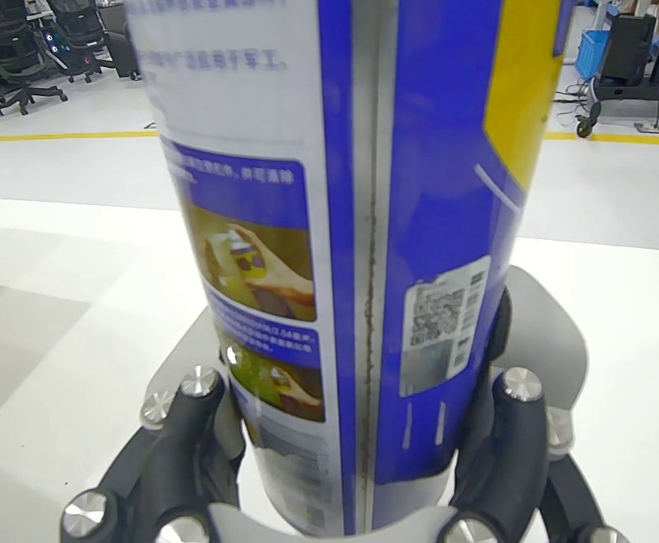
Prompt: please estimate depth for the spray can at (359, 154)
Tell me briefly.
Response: The spray can at (359, 154) sits 53 mm from the camera.

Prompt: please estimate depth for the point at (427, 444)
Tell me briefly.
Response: The point at (427, 444) sits 82 mm from the camera.

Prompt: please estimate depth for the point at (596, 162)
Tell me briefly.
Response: The point at (596, 162) sits 1581 mm from the camera.

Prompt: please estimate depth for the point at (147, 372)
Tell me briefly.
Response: The point at (147, 372) sits 267 mm from the camera.

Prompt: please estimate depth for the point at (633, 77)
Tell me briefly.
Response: The point at (633, 77) sits 1696 mm from the camera.

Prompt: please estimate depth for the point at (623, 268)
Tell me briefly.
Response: The point at (623, 268) sits 278 mm from the camera.

